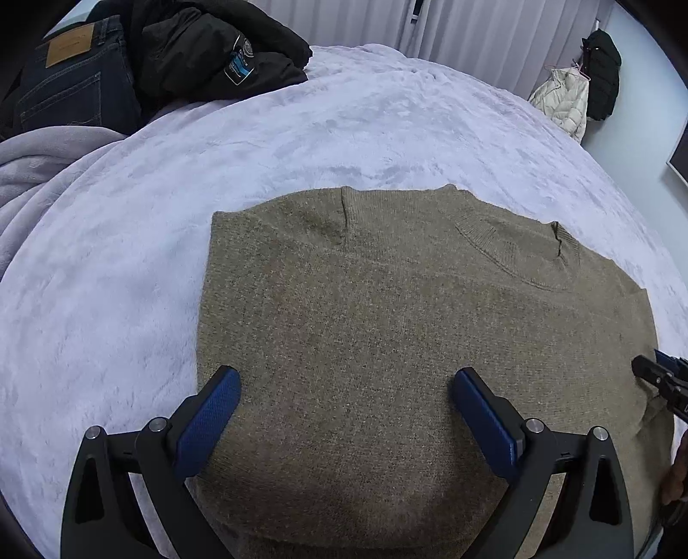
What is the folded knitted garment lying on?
It is lying on the pale, fuzzy cover of the bed.

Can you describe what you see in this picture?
A brownish knitted garment lies folded on a bed with a pale fuzzy cover, with gripper fingers in front of it, more clothes at the back left, and jackets hanging near the wall.

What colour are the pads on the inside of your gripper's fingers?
Dark blue

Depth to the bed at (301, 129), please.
253 mm

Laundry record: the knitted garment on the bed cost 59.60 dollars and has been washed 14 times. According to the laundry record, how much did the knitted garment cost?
The knitted garment cost 59.60 dollars.

